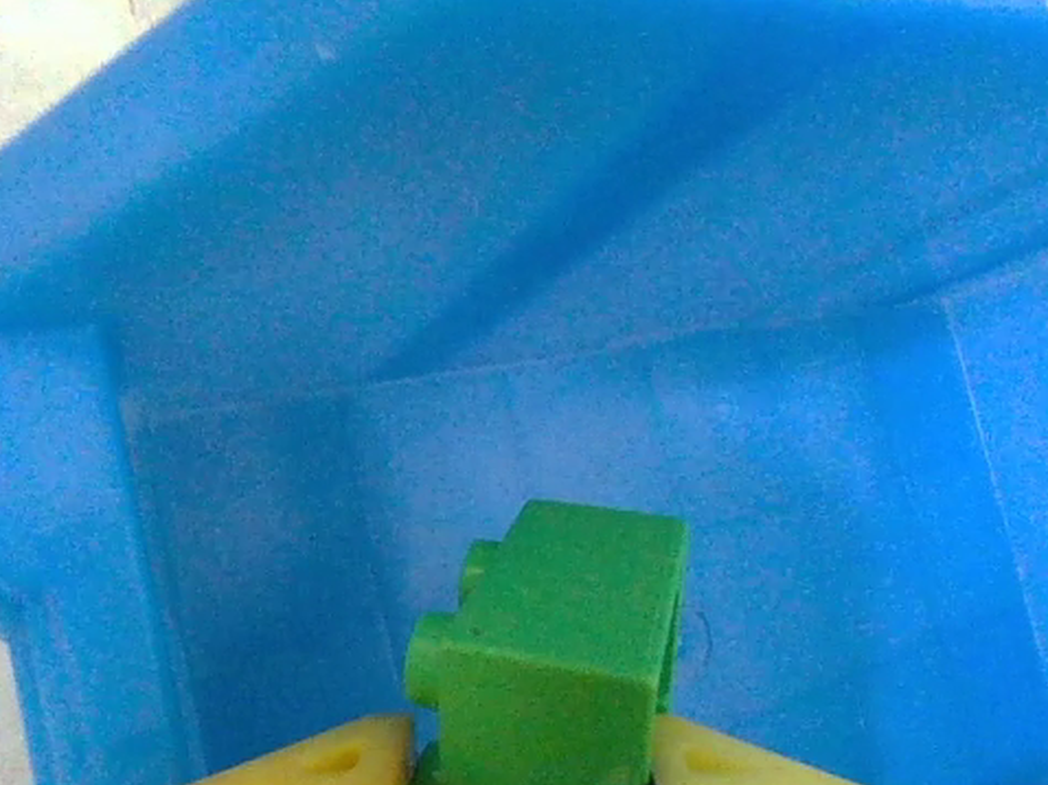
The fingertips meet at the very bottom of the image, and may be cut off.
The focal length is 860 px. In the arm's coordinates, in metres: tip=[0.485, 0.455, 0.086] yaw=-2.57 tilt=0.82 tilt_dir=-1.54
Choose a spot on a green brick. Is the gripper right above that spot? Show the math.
Green brick: pixel (553, 722)
Going straight down, the gripper lands at: (523, 764)
Offset right in the image ≈ -0.006 m (measured parallel to the ground, though from here the point appears right of the landing spot)
Offset up in the image ≈ 0.007 m
Image right, in the arm's axes = (cos(yaw), sin(yaw)) = (cos(-2.57), sin(-2.57)) = (-0.841, -0.541)
Image up, in the arm's axes = (-sin(yaw), cos(yaw)) = (0.541, -0.841)
Move = offset right × image right + offset up × image up = -0.006 × (-0.841, -0.541) + 0.007 × (0.541, -0.841) = (0.009, -0.003) m
Goal = tip + move = (0.485, 0.455) + (0.009, -0.003) = (0.494, 0.452) m
Distance to move = √(0.009² + (-0.003)²) = 0.009 m
Lined up (within 0.02 m)? 0.009 < 0.02, so yes
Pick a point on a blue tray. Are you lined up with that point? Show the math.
Blue tray: pixel (367, 196)
Going straight down, the gripper lands at: (523, 764)
Offset right in the image ≈ -0.025 m
Offset up in the image ≈ 0.053 m
Image right, in the arm's axes = (cos(yaw), sin(yaw)) = (cos(-2.57), sin(-2.57)) = (-0.841, -0.541)
Image up, in the arm's axes = (-sin(yaw), cos(yaw)) = (0.541, -0.841)
Move = offset right × image right + offset up × image up = -0.025 × (-0.841, -0.541) + 0.053 × (0.541, -0.841) = (0.050, -0.031) m
Goal = tip + move = (0.485, 0.455) + (0.050, -0.031) = (0.535, 0.424) m
Distance to move = √(0.050² + (-0.031)²) = 0.059 m
Lined up (within 0.02 m)? 0.059 ≥ 0.02, so no
